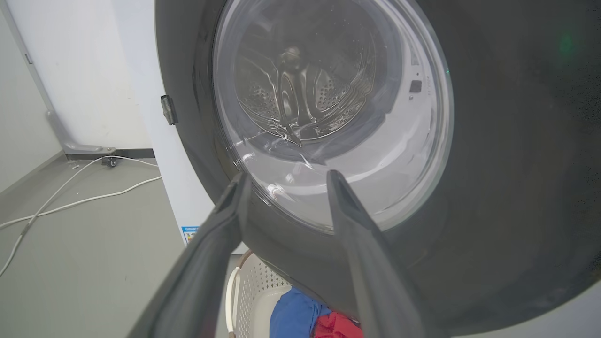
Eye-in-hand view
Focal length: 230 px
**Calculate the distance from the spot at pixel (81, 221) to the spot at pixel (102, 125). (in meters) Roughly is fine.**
Approximately 0.44 m.

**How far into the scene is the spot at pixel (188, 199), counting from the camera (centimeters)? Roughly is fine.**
Its depth is about 51 cm.

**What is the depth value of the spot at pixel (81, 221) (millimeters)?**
Around 748 mm.

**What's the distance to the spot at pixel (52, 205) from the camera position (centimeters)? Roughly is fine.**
Maybe 80 cm.

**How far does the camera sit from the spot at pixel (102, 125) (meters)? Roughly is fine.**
I'd say 0.97 m.

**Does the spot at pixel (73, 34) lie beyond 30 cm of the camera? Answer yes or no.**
yes

